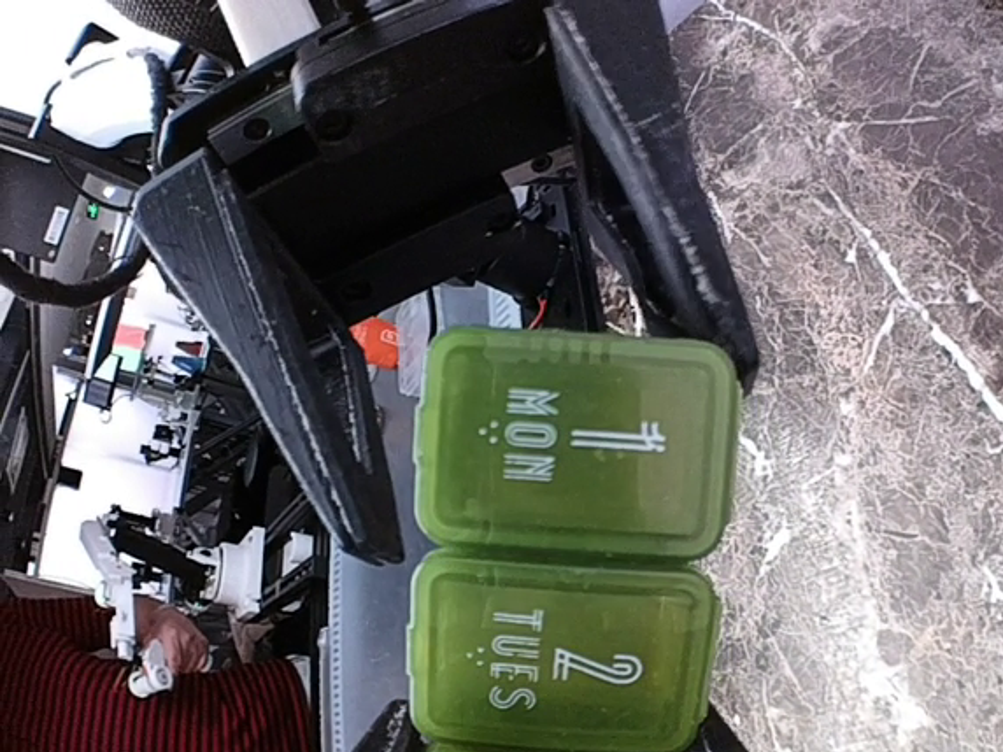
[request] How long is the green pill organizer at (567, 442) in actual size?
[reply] Around 4.0 cm long.
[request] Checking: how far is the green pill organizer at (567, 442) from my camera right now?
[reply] Depth: 7.4 cm.
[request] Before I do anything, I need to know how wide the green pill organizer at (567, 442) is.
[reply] The green pill organizer at (567, 442): about 2.7 cm.
